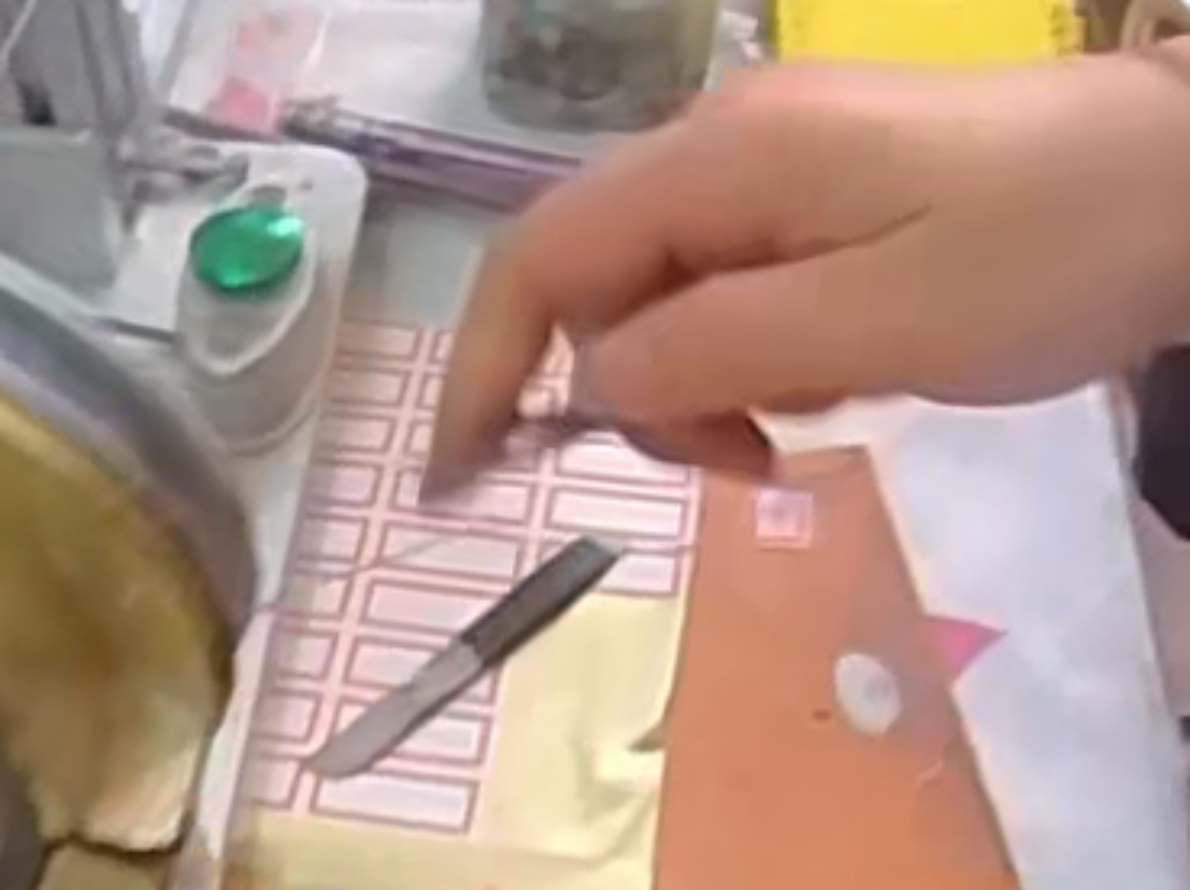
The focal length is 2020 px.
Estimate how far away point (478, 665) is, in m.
0.416
